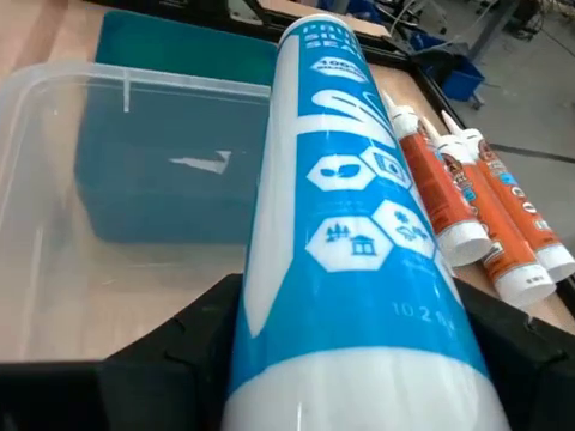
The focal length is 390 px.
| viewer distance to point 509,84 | 311.8 centimetres |
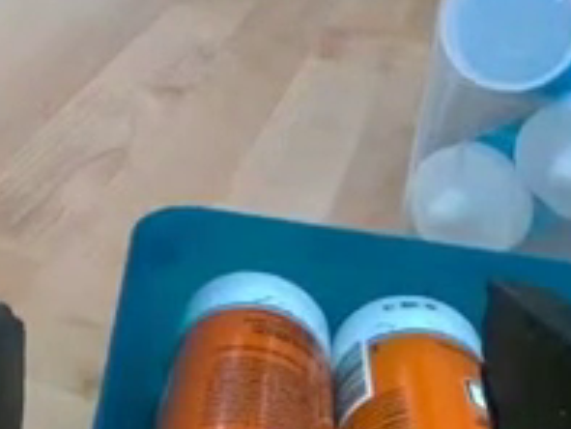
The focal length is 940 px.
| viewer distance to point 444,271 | 31.1 centimetres |
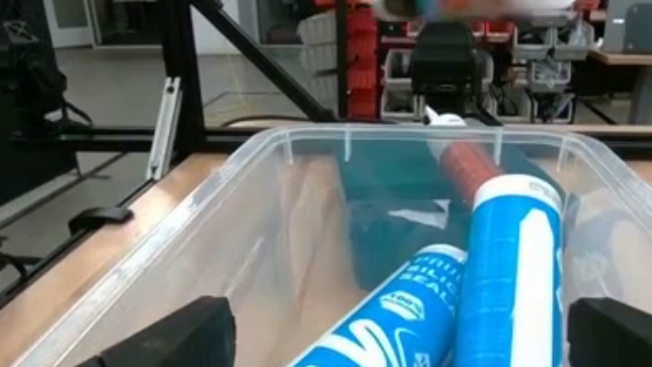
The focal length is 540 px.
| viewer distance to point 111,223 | 56.7 centimetres |
